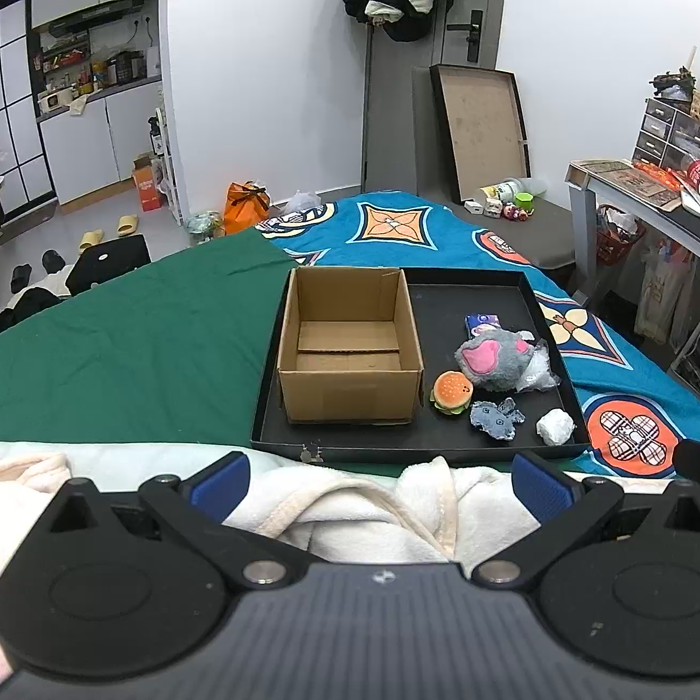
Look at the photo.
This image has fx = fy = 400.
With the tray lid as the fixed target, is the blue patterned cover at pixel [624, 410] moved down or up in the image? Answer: up
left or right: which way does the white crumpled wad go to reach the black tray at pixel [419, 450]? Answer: left
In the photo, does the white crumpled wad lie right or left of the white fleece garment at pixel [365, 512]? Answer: right
